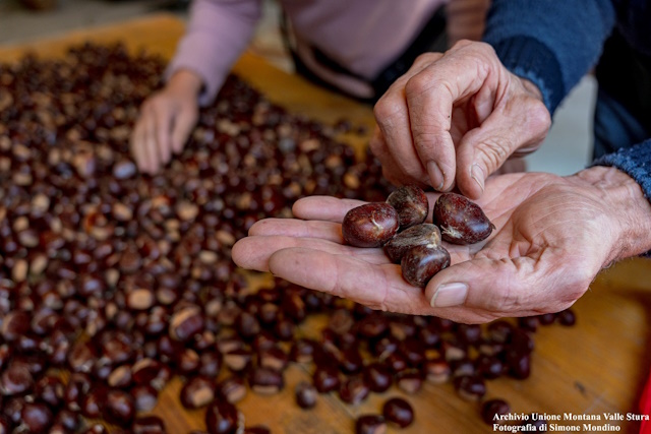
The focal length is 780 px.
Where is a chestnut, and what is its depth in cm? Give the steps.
Location: (461, 220)
Edge pixels: (434, 203), (487, 237)
Apparent size = sqrt((487 - 434)^2 + (237 - 203)^2) = 63 px
True size: about 3.0 cm
Distance from the camera = focal length * true size / apparent size = 780 * 3.0 / 63 = 37.1 cm
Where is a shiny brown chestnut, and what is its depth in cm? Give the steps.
Location: (370, 225)
Edge pixels: (342, 233), (398, 217)
Apparent size = sqrt((398 - 342)^2 + (233 - 217)^2) = 58 px
True size: about 2.8 cm
Distance from the camera = focal length * true size / apparent size = 780 * 2.8 / 58 = 37.7 cm
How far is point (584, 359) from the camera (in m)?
0.449
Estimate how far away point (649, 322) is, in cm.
46.8
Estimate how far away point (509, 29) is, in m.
0.476
